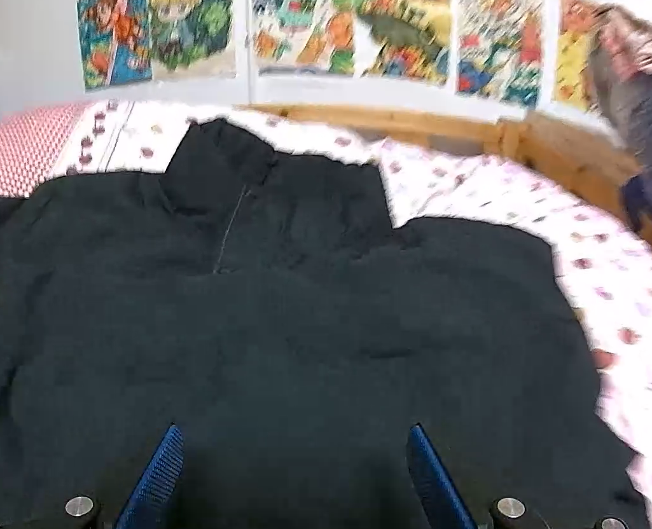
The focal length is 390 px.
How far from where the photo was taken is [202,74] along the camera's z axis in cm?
101.4

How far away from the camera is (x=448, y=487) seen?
0.08 meters

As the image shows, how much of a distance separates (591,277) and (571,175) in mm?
520

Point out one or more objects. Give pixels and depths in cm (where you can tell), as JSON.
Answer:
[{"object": "short zipper", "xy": [228, 228], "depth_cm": 36.1}, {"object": "jacket", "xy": [238, 330]}]

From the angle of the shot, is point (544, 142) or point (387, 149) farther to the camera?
point (544, 142)

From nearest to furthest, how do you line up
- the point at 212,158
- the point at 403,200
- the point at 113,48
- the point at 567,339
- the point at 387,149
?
the point at 567,339
the point at 212,158
the point at 403,200
the point at 387,149
the point at 113,48

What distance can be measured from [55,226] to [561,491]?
42.6 cm

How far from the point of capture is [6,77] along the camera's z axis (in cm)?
97.6

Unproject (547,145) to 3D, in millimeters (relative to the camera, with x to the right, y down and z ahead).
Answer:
(540, -308, 827)

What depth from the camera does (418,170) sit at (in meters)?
0.51

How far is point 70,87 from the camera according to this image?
1.02m

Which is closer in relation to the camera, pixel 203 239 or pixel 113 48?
pixel 203 239

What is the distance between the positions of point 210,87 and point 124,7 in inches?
15.95

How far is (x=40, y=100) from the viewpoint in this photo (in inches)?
40.82

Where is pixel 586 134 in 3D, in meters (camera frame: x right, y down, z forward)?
(0.586, -0.316, 0.713)

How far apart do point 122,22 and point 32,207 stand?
97.8 centimetres

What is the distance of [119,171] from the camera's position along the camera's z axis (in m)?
0.37

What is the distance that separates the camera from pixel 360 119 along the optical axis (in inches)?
39.87
